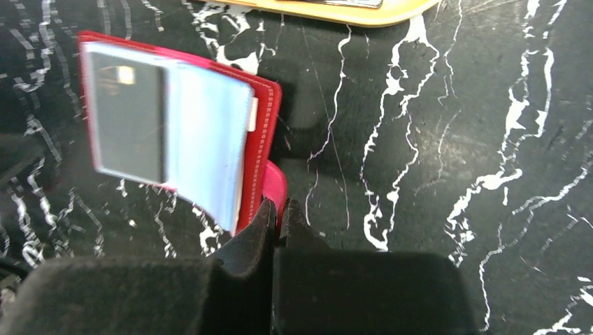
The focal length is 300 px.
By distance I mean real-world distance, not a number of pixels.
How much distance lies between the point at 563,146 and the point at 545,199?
3.2 centimetres

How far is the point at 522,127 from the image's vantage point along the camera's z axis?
161mm

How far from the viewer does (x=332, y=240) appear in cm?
21.9

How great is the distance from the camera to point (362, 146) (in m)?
0.187

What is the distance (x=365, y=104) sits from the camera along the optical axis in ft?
0.581

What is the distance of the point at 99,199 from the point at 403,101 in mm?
259

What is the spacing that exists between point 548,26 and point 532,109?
4.0cm

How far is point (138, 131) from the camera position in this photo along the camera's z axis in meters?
0.209

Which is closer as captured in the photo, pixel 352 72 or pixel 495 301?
pixel 352 72

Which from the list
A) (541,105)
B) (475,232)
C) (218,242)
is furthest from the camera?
(218,242)

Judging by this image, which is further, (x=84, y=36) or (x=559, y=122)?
(x=84, y=36)

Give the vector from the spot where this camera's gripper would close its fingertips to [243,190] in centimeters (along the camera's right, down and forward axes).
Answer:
(-2.4, -0.6, 3.1)

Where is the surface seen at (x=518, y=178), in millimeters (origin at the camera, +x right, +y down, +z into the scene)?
(127, 4, 172)

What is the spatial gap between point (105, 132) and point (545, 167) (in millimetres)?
280

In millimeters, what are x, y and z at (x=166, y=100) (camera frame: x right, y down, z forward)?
(-84, -45, 194)

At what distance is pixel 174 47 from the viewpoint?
19.3cm

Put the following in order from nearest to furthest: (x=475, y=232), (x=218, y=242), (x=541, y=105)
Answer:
(x=541, y=105), (x=475, y=232), (x=218, y=242)

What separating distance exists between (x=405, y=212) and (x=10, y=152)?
234mm

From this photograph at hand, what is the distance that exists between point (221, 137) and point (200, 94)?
0.095 ft

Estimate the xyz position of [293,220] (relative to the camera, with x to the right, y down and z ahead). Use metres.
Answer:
(-0.001, 0.018, 0.110)

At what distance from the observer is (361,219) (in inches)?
8.14

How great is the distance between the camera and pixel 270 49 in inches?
7.03

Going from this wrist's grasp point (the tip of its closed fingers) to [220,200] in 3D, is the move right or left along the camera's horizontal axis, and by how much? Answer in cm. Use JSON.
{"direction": "left", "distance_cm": 4.0}

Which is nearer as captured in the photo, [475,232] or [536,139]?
[536,139]

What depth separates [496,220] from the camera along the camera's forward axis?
184mm

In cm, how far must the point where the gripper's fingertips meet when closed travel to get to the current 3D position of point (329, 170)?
6.0

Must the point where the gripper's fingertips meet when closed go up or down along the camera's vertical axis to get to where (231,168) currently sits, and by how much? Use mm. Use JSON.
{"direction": "up", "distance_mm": 19}
